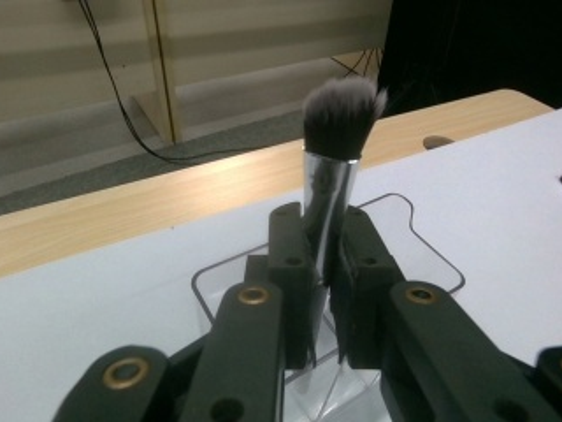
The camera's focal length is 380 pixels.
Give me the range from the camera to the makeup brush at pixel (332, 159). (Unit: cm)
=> Around 7.8 centimetres
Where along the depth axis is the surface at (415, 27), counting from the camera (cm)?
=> Around 128.6 centimetres
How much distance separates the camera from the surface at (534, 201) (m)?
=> Around 0.386 metres
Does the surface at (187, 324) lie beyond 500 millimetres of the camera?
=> No
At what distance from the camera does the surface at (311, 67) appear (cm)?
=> Around 188.3 centimetres
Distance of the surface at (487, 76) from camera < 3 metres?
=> Yes
